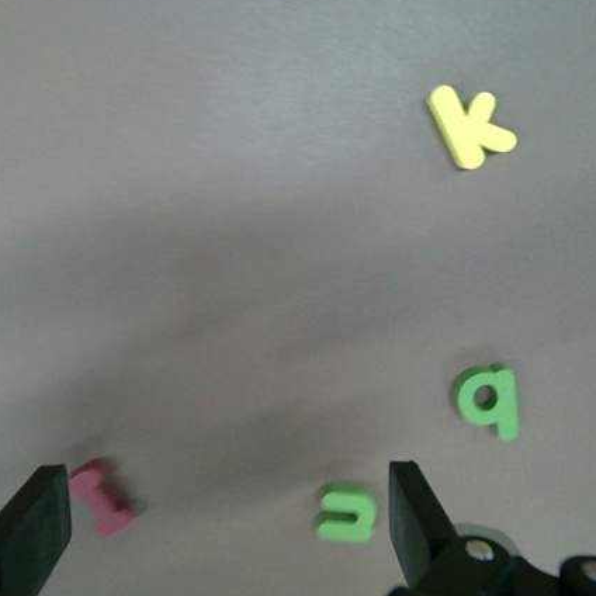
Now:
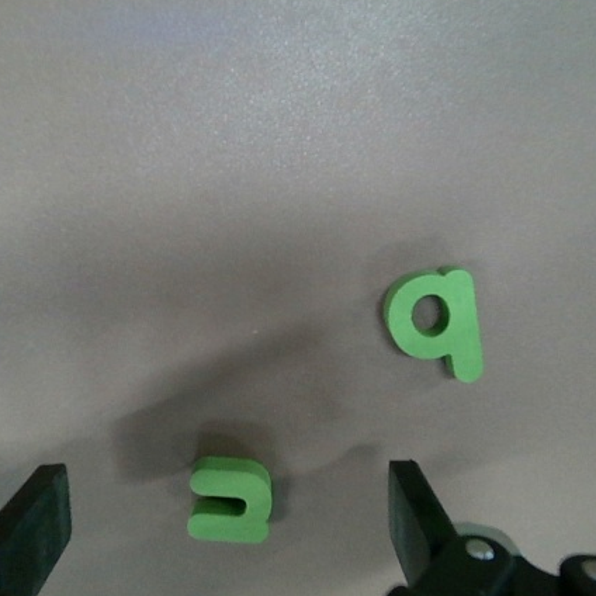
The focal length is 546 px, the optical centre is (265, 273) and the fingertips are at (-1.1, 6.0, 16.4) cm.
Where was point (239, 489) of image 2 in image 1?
[354, 507]
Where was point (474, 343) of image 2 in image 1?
[513, 415]
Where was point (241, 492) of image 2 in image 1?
[356, 509]
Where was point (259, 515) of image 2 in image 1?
[366, 523]
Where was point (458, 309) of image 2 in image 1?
[503, 394]
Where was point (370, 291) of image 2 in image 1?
[445, 378]
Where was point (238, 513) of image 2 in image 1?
[353, 522]
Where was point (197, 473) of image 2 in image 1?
[327, 495]
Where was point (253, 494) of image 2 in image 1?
[364, 510]
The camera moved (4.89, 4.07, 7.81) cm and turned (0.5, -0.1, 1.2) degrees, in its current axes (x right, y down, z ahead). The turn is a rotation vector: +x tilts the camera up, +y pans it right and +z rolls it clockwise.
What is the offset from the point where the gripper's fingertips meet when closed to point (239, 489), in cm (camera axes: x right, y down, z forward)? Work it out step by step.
In image 1: (354, 507)
Lens distortion: small
With the camera's turn undone = (354, 507) rotated by (-0.5, 0.1, -1.2) degrees = (360, 511)
Disparity in x = 360 - 239 = 121 px
Pixels from centre = 360 - 265 = 95 px
Depth = (focal length × move right - pixels from centre × move ahead) / disparity = (546 × 4.89 - 95 × 7.81) / 121 = (2669.94 - 741.95) / 121 = 1927.99 / 121 = 15.9 cm
Right of the camera = (x - centre x) × depth / focal length = (239 - 265) × 15.9 / 546 = -0.8 cm
Down from the camera = (y - centre y) × depth / focal length = (489 - 273) × 15.9 / 546 = 6.3 cm
From the fingertips = (right, down, depth) - fingertips = (-0.8, 6.3, 15.9) - (-1.1, 6.0, 16.4) = (0.3, 0.3, -0.5) cm
Between the fingers? yes
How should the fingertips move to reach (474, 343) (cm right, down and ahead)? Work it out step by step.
In image 1: (513, 415)
Lens distortion: small
With the camera's turn undone = (513, 415) rotated by (-0.5, 0.1, -1.2) degrees = (518, 415)
Disparity in y = 415 - 343 = 72 px
Pixels from centre = 415 - 273 = 142 px
Depth = (focal length × move down - pixels from centre × move ahead) / disparity = (546 × 4.07 - 142 × 7.81) / 72 = (2222.22 - 1109.02) / 72 = 1113.2 / 72 = 15.5 cm
Right of the camera = (x - centre x) × depth / focal length = (474 - 265) × 15.5 / 546 = 5.9 cm
Down from the camera = (y - centre y) × depth / focal length = (343 - 273) × 15.5 / 546 = 2.0 cm
From the fingertips = (right, down, depth) - fingertips = (5.9, 2.0, 15.5) - (-1.1, 6.0, 16.4) = (7.0, -4.0, -0.9) cm
Between the fingers? no
